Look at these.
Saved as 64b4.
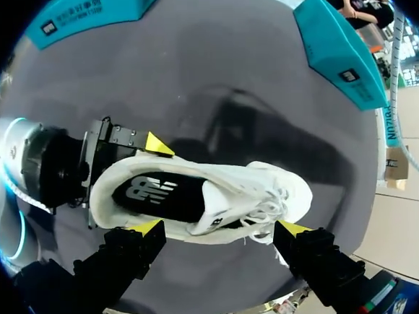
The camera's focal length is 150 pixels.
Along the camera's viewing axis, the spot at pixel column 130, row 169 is 0.105 metres out.
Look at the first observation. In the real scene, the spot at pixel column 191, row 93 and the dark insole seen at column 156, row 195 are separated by 0.153 metres, point to point.
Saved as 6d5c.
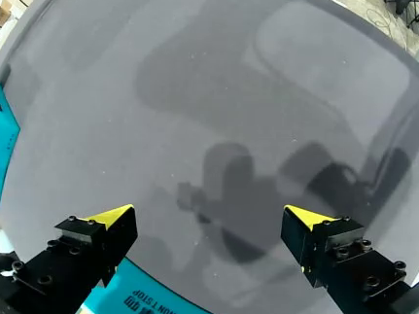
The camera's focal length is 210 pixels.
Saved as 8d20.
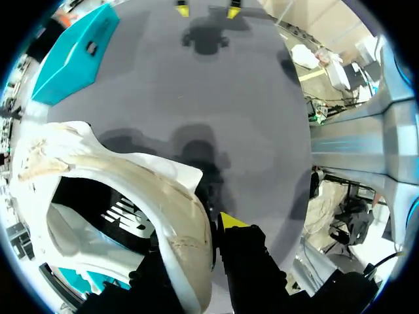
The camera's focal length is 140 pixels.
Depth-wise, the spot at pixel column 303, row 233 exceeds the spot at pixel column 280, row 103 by 0.884 metres.
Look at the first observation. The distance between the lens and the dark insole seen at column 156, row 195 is 0.167 metres.
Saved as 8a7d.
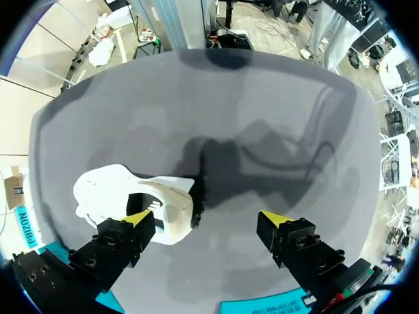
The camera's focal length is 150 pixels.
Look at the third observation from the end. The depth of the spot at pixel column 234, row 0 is 0.314 metres.
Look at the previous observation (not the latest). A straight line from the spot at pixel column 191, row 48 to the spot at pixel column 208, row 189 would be 0.378 metres long.
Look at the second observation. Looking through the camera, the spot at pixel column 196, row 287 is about 0.279 metres away.
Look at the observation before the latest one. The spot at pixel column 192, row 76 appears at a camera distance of 0.292 metres.
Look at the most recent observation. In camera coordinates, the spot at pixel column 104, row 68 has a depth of 1.089 metres.
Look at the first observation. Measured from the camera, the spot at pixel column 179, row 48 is 0.209 metres away.
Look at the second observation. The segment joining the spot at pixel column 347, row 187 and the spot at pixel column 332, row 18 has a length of 0.323 metres.
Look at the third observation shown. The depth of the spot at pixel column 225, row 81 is 0.300 metres.
